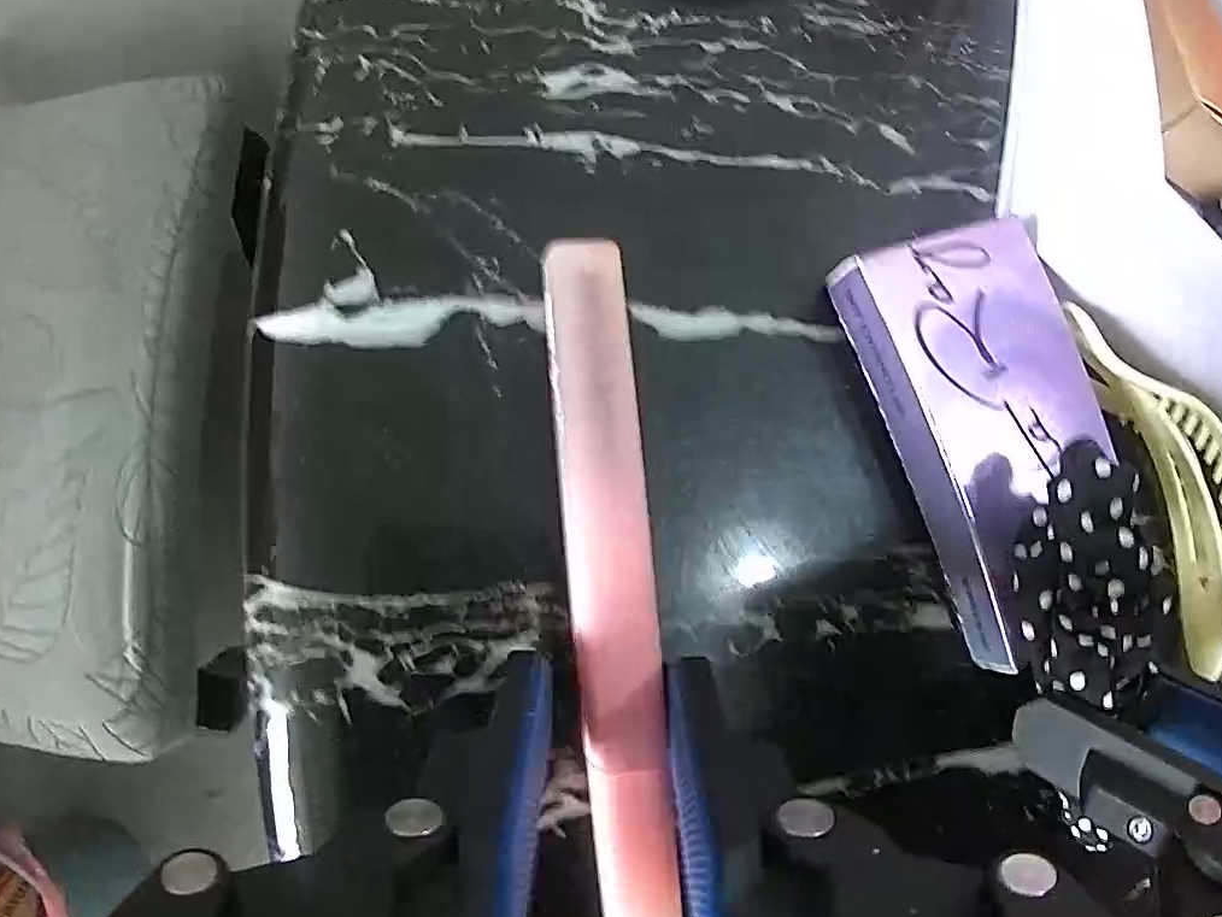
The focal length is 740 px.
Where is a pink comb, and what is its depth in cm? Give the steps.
Pixel: (593, 394)
Endpoints: (570, 610), (656, 602)
Size in the image = sqrt((656 - 570)^2 + (610 - 602)^2) = 86 px
Physical size ≈ 1.5 cm
Depth = focal length * physical size / size in the image = 740 * 1.5 / 86 = 12.9 cm
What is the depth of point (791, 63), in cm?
15.9
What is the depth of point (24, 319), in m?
0.375
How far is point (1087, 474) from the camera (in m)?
0.113
